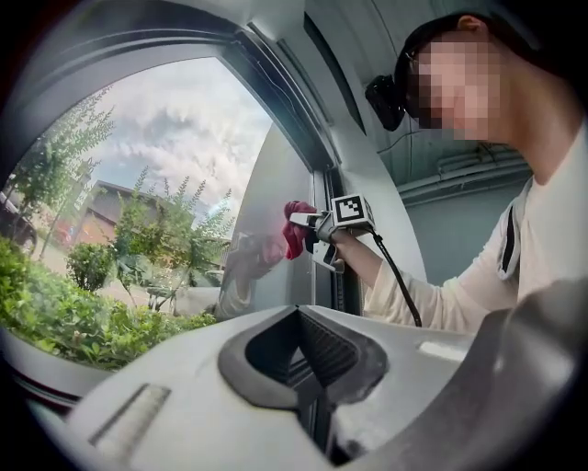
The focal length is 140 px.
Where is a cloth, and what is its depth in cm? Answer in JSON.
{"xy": [295, 236], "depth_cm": 34.8}
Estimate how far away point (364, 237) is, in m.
0.495
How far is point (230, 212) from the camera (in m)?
2.293
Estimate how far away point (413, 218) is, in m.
1.628
